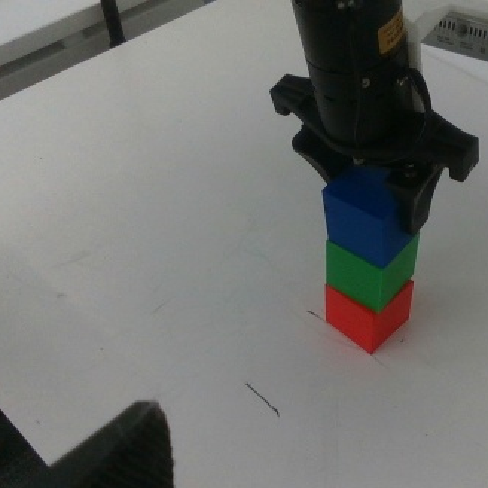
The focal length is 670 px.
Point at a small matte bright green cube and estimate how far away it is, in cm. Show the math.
Location: (369, 283)
Opposite edges: (326, 278), (412, 272)
Apparent size = sqrt((412 - 326)^2 + (278 - 272)^2) = 86 px
True size: about 6.6 cm
Depth = focal length * true size / apparent size = 670 * 6.6 / 86 = 51.4 cm
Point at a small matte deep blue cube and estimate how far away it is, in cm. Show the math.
Location: (363, 228)
Opposite edges: (345, 171), (381, 267)
Apparent size = sqrt((381 - 345)^2 + (267 - 171)^2) = 103 px
True size: about 7.0 cm
Depth = focal length * true size / apparent size = 670 * 7.0 / 103 = 45.5 cm
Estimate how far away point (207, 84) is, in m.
0.779
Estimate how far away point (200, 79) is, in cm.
78.5
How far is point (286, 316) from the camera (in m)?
0.564
